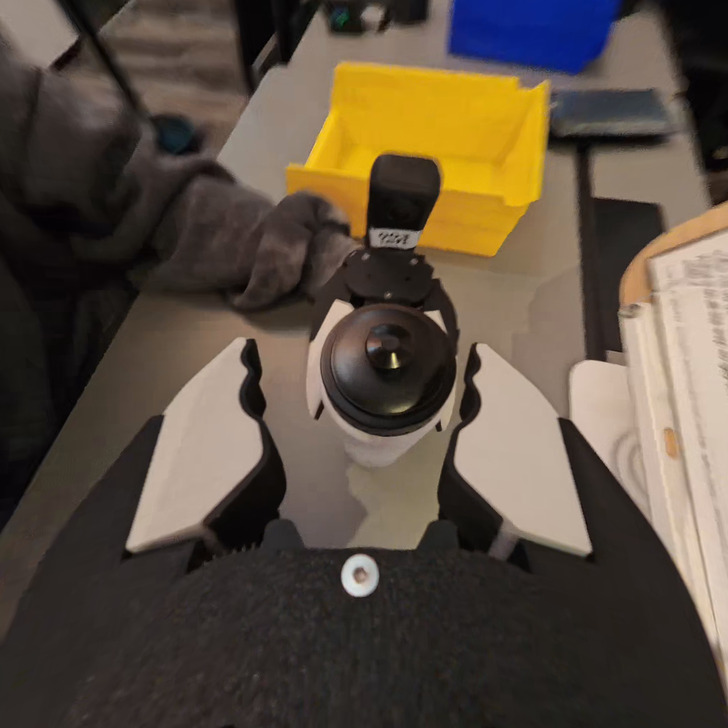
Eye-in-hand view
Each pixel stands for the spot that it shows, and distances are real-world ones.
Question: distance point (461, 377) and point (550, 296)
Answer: 167 mm

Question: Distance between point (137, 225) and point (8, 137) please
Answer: 109 mm

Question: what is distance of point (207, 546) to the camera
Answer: 59 mm

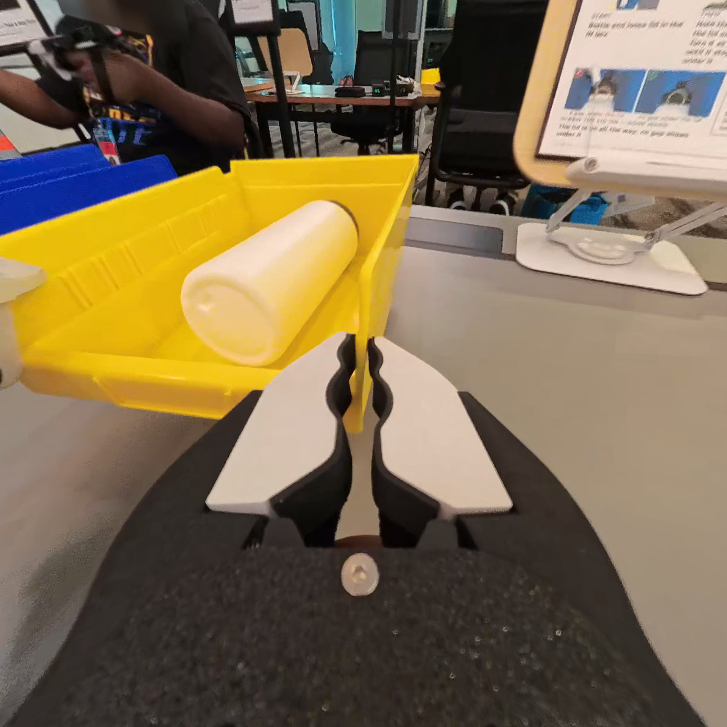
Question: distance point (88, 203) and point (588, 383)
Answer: 706 mm

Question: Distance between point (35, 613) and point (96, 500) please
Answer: 61 mm

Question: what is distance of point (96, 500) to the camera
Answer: 211 mm

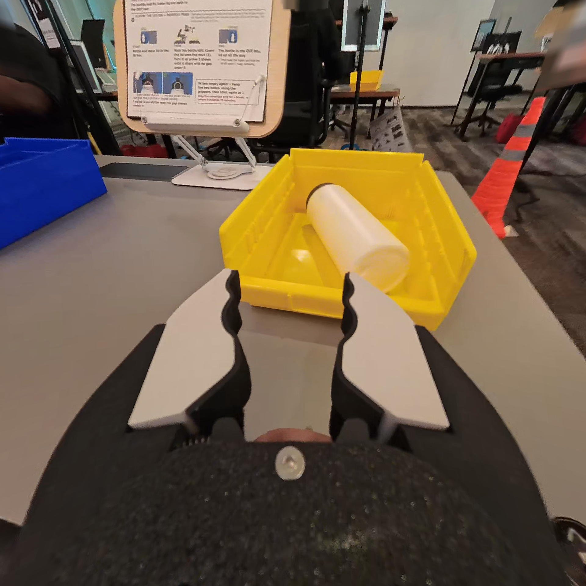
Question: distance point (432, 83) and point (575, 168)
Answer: 3330 mm

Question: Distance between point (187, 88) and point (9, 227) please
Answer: 389 mm

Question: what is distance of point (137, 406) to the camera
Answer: 63 mm

